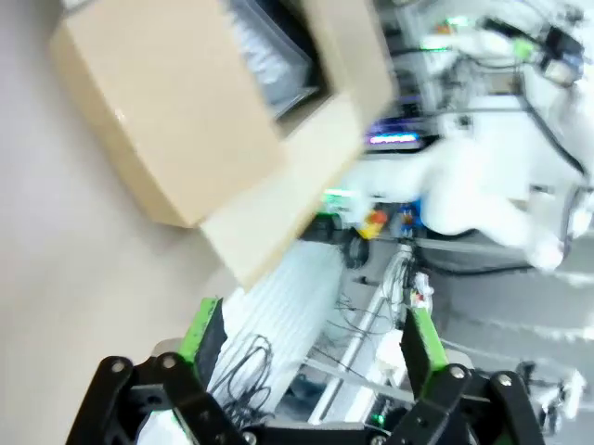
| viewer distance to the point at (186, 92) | 30.3 centimeters. |
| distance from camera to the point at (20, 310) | 27.2 centimeters. |
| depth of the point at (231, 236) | 37.3 centimeters. |
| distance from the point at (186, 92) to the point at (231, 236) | 16.4 centimeters. |
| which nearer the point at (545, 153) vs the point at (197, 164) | The point at (197, 164). |
